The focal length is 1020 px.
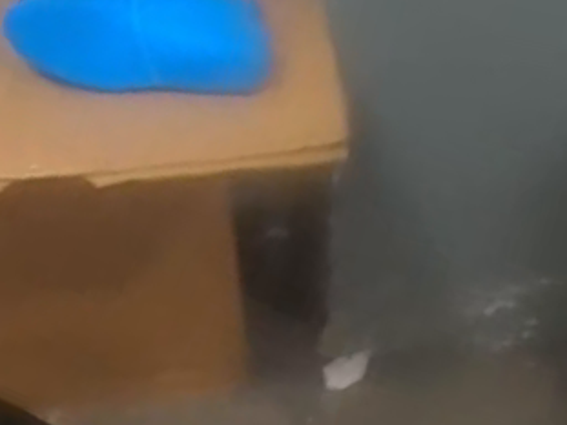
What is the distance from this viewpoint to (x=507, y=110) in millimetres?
1535

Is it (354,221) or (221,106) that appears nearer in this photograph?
(221,106)

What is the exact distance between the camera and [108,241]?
1584 mm

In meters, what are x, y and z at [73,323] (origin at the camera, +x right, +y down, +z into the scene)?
(-0.330, 0.175, 1.591)

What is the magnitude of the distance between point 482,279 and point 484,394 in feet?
0.56

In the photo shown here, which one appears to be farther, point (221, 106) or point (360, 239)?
point (360, 239)

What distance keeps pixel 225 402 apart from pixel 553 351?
51.3 cm

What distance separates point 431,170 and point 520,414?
0.39 meters

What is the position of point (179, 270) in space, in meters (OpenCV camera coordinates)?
(-0.162, 0.091, 1.591)

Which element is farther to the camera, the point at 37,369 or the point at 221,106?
the point at 37,369

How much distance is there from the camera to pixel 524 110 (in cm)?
152.4

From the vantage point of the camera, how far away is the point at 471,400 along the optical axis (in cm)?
158.4

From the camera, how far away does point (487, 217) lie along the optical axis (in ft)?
5.17

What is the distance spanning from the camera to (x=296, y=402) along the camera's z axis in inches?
62.62

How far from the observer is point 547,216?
1567mm

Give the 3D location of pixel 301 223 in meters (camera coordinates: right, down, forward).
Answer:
(0.032, 0.020, 1.878)

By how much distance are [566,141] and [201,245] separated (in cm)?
55.9

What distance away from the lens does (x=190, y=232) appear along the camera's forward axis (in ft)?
5.19

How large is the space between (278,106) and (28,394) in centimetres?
68.8

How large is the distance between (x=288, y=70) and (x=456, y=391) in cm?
64.0

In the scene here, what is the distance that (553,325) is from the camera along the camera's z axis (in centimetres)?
163.5
